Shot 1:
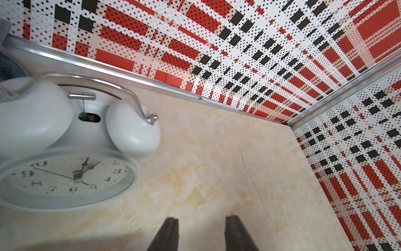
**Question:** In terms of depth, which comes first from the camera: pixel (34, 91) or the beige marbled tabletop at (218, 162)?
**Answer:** pixel (34, 91)

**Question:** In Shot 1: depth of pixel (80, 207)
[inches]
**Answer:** 7.1

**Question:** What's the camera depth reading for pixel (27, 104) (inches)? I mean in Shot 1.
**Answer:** 3.9

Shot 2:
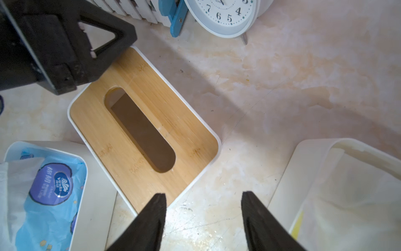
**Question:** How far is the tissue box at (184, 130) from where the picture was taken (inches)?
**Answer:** 5.9

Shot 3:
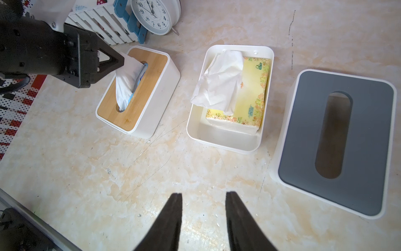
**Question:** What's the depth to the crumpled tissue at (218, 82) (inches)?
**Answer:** 10.0

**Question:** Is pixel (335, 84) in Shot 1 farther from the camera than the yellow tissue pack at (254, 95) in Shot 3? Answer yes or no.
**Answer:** Yes.

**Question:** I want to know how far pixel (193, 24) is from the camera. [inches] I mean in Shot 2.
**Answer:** 9.1

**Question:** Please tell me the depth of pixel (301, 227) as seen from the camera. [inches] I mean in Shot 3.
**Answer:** 8.7

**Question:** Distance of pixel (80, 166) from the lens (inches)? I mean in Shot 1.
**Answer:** 5.8

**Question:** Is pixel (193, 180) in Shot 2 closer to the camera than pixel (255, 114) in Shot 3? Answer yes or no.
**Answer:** Yes.

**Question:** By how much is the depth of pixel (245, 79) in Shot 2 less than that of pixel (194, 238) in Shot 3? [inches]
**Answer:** 1.8

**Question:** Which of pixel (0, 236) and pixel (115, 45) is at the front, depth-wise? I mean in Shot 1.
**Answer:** pixel (0, 236)

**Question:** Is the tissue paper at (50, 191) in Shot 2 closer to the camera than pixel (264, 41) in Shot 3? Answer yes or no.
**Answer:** Yes.

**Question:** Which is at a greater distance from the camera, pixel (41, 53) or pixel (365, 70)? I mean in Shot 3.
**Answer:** pixel (365, 70)

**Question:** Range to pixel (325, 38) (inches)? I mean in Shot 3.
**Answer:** 11.7

